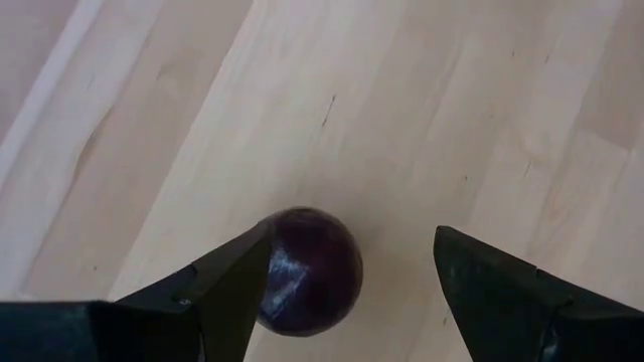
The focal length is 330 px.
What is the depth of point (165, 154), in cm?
20.3
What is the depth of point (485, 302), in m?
0.076
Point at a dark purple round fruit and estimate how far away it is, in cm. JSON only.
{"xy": [307, 269], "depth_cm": 15.7}
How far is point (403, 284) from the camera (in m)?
0.212
